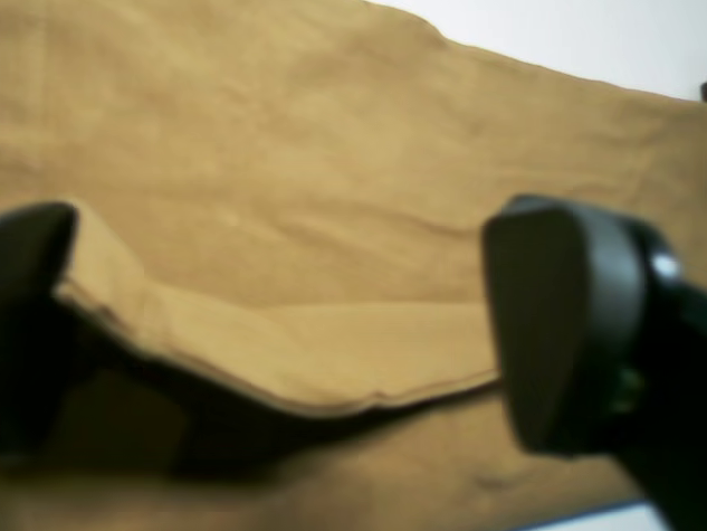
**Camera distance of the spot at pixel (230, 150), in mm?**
236 mm

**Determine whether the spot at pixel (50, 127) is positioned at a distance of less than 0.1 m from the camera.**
No

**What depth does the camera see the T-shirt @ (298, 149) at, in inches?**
9.9 in

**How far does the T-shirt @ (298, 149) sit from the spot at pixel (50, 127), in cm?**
9.6 cm

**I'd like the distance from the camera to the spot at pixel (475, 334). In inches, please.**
10.4 in

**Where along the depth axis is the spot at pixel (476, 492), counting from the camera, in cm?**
24.0 cm

